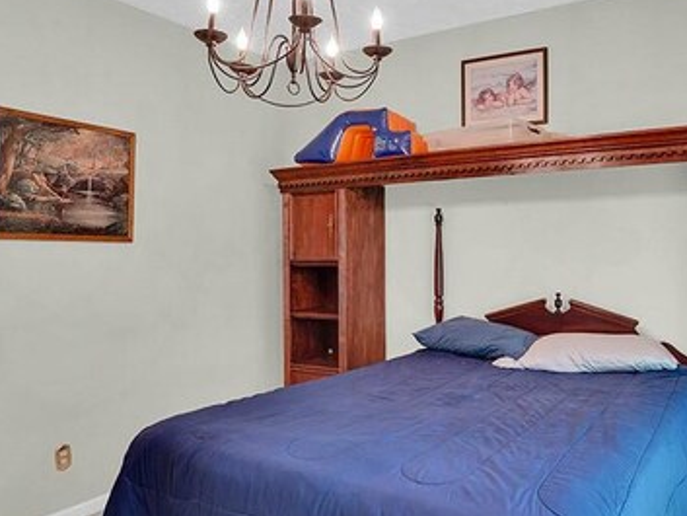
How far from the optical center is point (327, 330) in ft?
14.1

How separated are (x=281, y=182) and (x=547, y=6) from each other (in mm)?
1901

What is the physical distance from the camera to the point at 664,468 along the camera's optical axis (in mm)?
1758

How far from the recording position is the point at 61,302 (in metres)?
3.28

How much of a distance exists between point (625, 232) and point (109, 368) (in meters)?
2.81

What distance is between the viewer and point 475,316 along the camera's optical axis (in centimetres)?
365

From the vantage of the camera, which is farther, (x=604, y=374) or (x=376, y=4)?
(x=376, y=4)

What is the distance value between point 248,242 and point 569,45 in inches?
91.4

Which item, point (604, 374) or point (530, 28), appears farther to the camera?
point (530, 28)

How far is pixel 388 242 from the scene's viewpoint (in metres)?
4.02

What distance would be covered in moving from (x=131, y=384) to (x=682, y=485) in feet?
9.12

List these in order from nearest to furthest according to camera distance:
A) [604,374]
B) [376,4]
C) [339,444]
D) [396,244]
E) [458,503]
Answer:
1. [458,503]
2. [339,444]
3. [604,374]
4. [376,4]
5. [396,244]

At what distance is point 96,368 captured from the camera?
343 centimetres

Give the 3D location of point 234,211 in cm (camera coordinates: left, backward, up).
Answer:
(68, -410, 30)

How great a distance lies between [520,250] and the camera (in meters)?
3.48

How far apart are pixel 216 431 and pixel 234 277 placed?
84.9 inches

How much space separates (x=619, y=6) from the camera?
3.14 m

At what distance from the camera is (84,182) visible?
332 cm

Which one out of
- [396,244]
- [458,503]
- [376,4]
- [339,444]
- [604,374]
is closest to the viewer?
[458,503]

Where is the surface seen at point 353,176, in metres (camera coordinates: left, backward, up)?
(-0.07, -3.68, 0.48)

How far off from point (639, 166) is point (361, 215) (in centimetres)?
164

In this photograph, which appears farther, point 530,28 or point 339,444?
point 530,28

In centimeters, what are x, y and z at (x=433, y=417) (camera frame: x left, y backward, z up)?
(-31, -214, -54)
